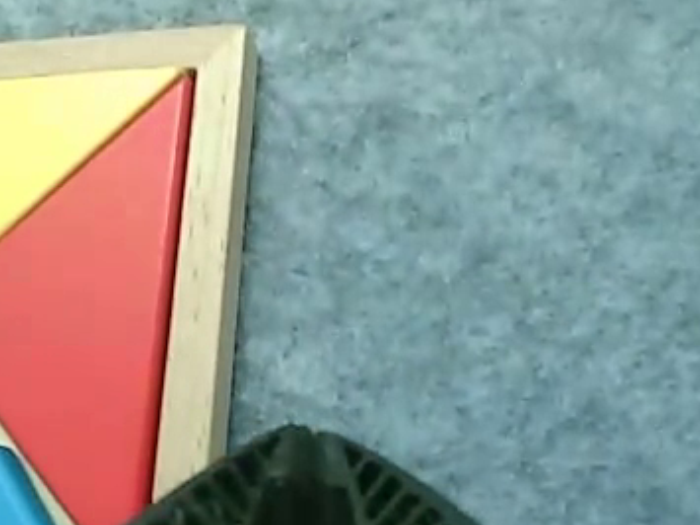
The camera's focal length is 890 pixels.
[request] Estimate how far from the lens the wooden tray located at (x=219, y=245) is. I need it in centimeters.
[reply] 16.4 cm
[request] How much distance separates the camera from the surface at (x=488, y=283), in centimeters?
[reply] 15.9 cm
[request] Find the distance between the surface at (x=624, y=506) and the camera. I need it in centimeters.
[reply] 14.3 cm
[request] how far is the wooden tray located at (x=219, y=245) from the surface at (x=12, y=423) in real life
I need it in centimeters.
[reply] 4.8 cm
